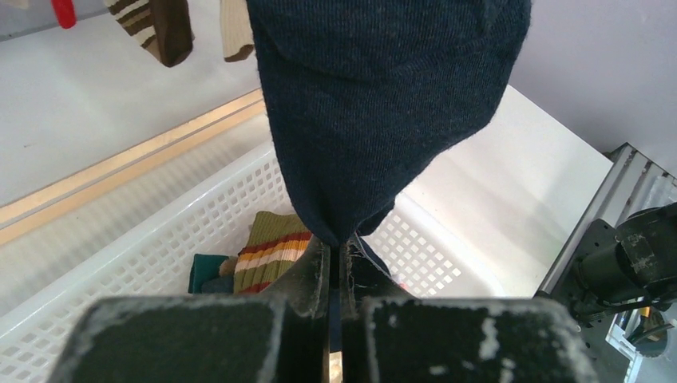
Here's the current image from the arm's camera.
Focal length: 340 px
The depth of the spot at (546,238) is 0.468 m.
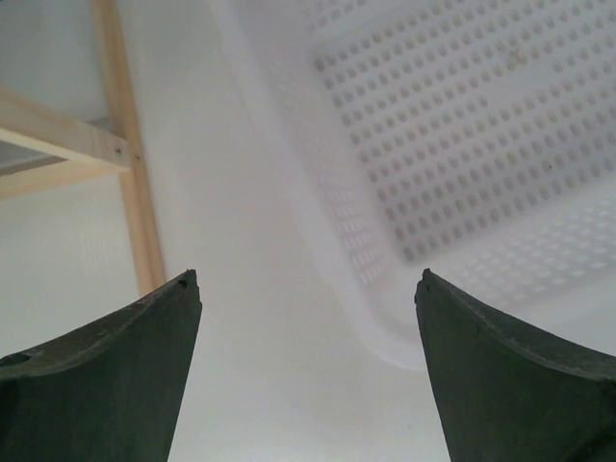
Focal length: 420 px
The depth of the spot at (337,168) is 0.285 m.
